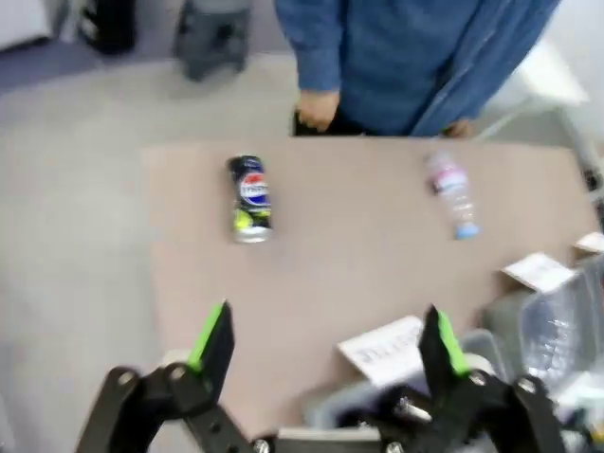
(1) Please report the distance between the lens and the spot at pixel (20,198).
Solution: around 110 centimeters
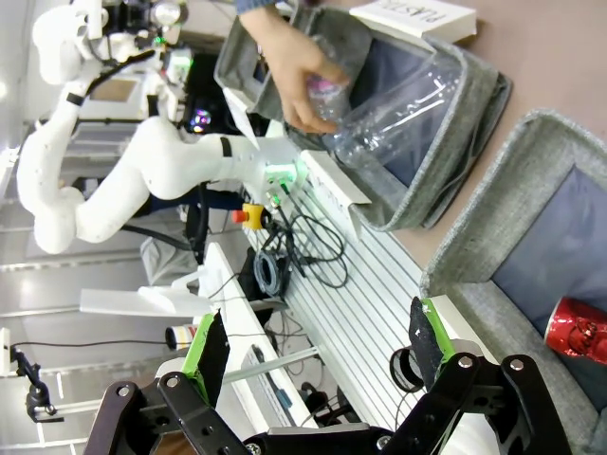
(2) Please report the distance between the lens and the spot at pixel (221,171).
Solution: around 81 centimeters
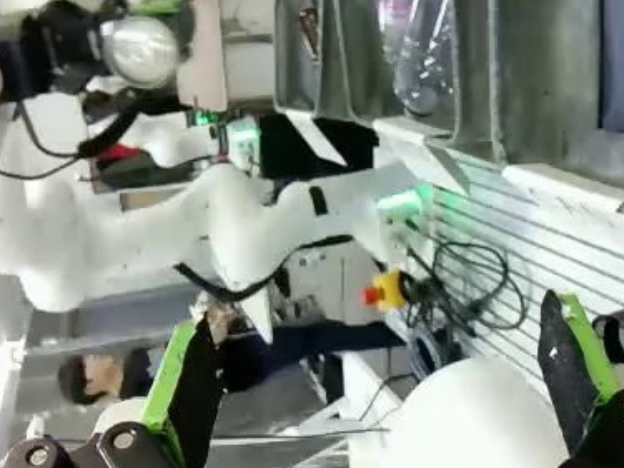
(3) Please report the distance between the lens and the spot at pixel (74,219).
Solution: around 92 centimeters
